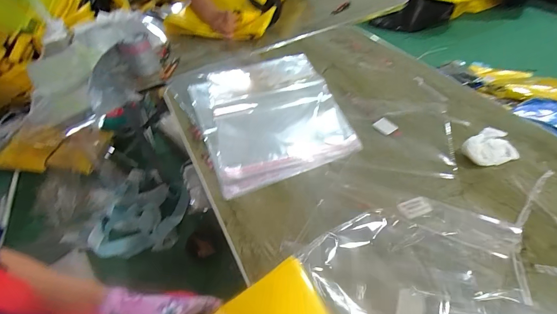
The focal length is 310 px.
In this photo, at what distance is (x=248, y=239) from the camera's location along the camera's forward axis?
0.470 m

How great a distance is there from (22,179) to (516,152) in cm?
167.5

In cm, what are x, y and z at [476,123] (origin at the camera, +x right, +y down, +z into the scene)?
(39.4, -6.6, 60.7)

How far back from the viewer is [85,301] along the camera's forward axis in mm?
355

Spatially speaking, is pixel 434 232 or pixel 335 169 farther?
pixel 335 169

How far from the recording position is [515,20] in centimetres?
201.3

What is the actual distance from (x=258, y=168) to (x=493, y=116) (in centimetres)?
48.0

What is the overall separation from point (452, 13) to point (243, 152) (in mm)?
1875

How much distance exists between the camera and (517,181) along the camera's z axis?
0.501 m

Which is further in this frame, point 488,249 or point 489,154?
point 489,154

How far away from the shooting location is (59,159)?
128.4 cm

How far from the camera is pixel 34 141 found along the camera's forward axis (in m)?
1.316

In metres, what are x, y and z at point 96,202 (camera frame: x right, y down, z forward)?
(-0.688, 0.172, 1.156)

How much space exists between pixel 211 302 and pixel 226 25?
0.814 m

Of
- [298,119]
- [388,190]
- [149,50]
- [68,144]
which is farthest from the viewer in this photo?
[68,144]

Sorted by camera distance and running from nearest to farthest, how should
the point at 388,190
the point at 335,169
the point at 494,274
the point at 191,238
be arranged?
1. the point at 494,274
2. the point at 388,190
3. the point at 335,169
4. the point at 191,238

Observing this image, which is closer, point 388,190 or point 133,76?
point 388,190

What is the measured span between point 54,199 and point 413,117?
1267mm

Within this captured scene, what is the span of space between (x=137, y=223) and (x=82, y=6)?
1.146m

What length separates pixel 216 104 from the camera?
2.412 feet

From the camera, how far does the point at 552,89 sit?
1.140 metres

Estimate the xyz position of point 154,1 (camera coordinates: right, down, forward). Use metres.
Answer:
(-0.733, -0.917, 1.798)

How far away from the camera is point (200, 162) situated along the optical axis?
0.599m
